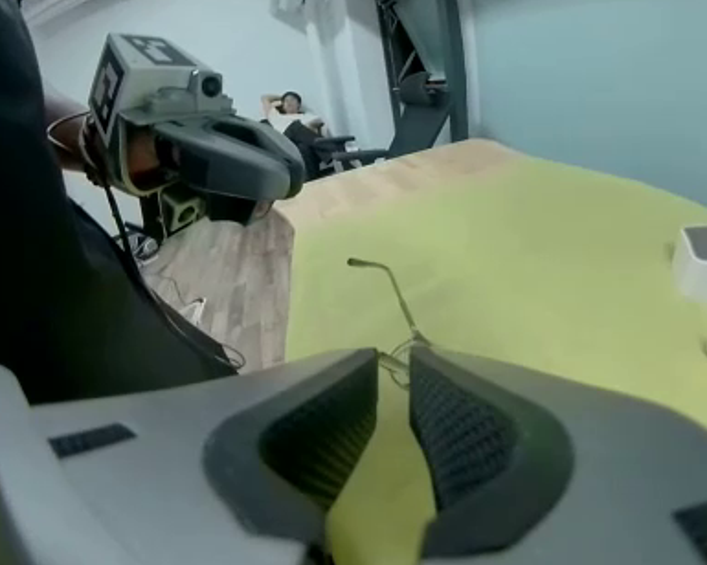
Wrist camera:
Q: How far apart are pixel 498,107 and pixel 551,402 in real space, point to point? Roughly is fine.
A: 148 centimeters
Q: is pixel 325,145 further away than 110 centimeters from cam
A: Yes
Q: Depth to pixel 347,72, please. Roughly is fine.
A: 188 centimeters
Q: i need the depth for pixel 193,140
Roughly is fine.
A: 14 centimeters
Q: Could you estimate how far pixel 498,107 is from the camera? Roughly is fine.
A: 105 centimeters
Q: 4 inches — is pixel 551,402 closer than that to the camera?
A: Yes
